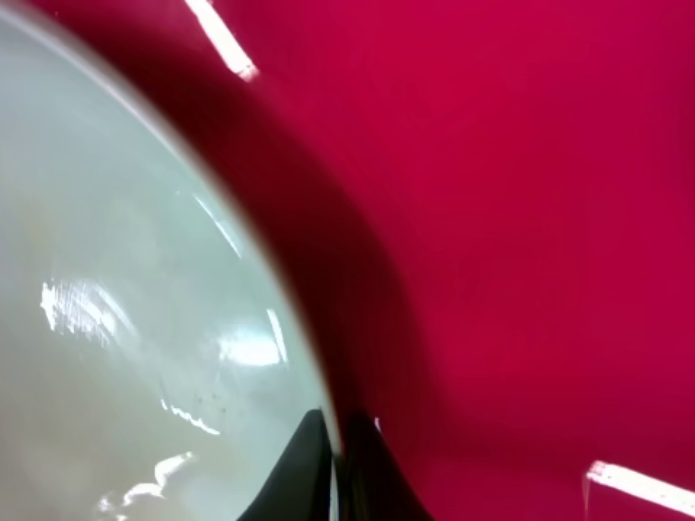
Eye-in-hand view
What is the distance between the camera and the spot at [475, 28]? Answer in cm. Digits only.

7.1

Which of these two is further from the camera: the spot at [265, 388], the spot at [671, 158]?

spot at [265, 388]

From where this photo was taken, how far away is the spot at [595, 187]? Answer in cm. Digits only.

7.5

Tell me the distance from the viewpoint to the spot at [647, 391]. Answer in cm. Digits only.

8.3

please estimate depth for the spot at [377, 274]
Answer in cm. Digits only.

8.8

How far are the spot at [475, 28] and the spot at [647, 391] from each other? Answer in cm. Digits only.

6.8

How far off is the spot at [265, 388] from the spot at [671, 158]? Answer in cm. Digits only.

8.6

